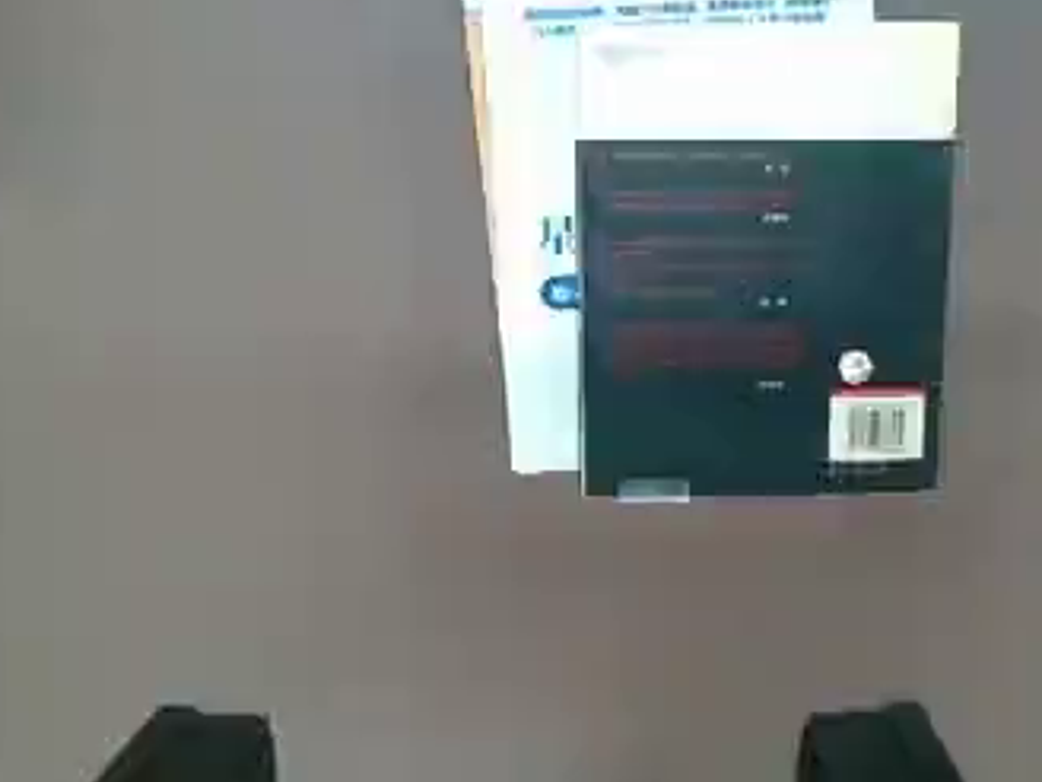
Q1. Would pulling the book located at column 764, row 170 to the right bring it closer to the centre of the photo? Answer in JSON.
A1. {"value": "no"}

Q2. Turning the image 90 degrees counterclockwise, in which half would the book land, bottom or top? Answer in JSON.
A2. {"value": "top"}

